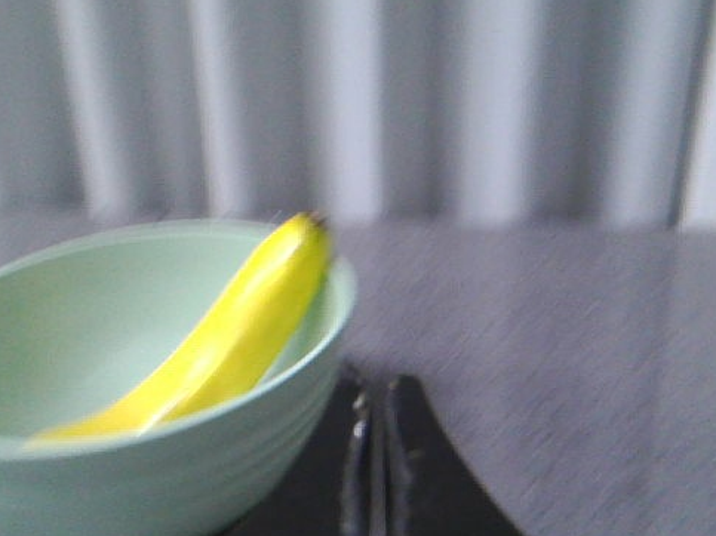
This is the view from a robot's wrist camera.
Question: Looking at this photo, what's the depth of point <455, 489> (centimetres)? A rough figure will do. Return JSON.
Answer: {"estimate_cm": 8}

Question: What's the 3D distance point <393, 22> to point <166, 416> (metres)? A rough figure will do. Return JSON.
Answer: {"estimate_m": 0.40}

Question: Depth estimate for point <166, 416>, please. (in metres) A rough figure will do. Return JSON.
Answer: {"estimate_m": 0.34}

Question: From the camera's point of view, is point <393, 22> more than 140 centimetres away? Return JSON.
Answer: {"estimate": false}

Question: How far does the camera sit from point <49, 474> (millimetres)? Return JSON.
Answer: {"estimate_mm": 257}

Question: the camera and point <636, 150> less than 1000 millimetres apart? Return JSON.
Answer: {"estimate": true}

